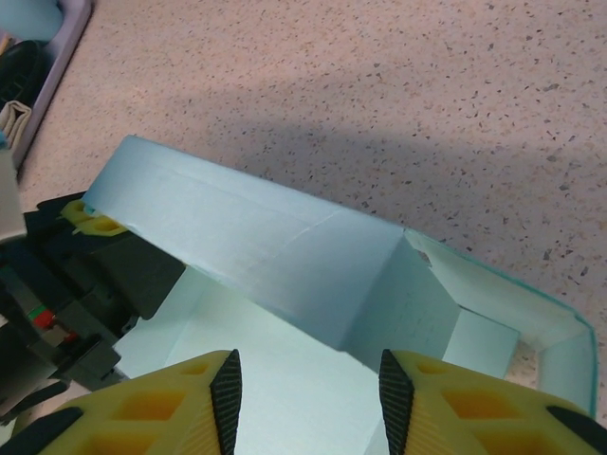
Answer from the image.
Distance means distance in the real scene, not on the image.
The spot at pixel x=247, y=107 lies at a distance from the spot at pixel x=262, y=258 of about 214 millimetres.
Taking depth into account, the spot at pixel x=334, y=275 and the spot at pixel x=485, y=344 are 112 millimetres apart.
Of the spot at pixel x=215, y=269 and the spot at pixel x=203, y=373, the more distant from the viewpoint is the spot at pixel x=215, y=269.
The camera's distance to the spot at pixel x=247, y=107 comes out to 299 millimetres.
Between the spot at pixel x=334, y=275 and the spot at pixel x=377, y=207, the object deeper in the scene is the spot at pixel x=377, y=207.
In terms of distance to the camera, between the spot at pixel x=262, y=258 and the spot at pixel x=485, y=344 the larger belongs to the spot at pixel x=485, y=344.
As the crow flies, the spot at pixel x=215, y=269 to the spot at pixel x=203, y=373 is 49 millimetres.
